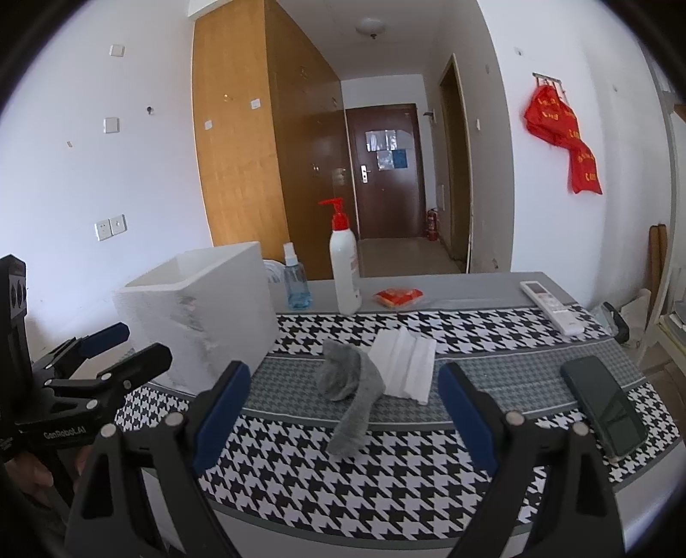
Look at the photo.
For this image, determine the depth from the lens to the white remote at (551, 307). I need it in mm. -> Roughly 345 millimetres from the viewpoint.
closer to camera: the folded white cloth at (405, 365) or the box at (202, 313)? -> The box is in front.
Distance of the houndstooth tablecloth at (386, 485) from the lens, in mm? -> Estimated at 178 millimetres.
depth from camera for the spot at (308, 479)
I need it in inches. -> The camera is 7.5 inches from the spot at (308, 479).
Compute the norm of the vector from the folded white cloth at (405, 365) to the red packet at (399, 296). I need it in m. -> It's about 0.164 metres.
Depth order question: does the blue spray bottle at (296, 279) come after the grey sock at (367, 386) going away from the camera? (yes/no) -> Yes.
